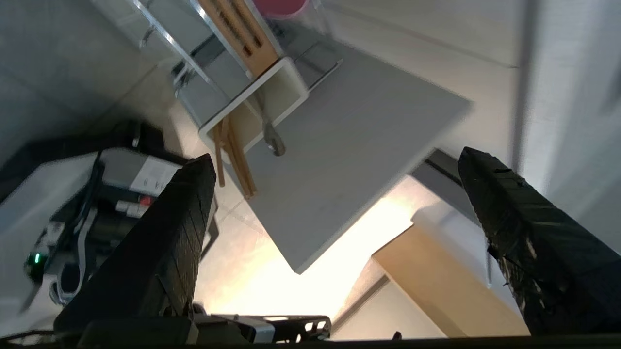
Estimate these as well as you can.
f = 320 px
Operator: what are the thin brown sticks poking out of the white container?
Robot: They look like wooden chopsticks or utensil handles
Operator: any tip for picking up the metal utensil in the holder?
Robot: Grip it gently and lift it clear of the holder
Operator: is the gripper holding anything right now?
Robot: No, nothing between the fingers
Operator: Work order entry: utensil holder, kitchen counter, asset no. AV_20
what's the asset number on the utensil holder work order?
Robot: AV_20
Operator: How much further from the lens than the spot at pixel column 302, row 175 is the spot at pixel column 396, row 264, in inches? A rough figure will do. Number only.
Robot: 68
